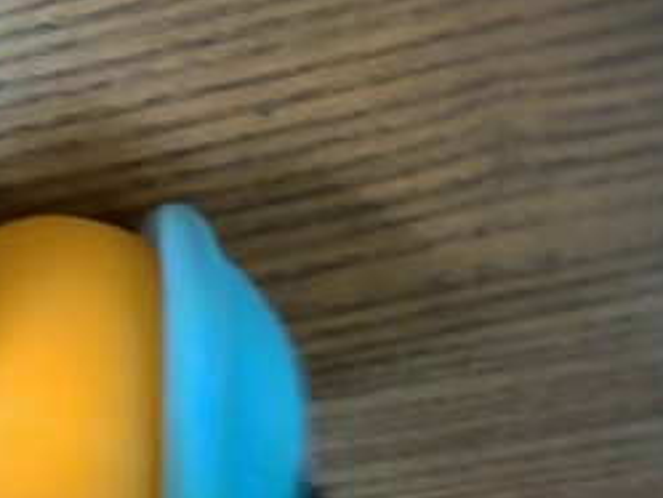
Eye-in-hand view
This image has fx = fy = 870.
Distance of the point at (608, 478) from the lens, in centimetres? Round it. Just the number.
12
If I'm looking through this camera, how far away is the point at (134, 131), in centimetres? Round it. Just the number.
9
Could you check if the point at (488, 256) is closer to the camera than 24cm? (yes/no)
Yes.
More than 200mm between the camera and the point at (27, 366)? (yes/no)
No.
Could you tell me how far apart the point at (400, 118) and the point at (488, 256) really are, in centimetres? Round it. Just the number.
2
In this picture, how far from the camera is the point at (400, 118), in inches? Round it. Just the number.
4
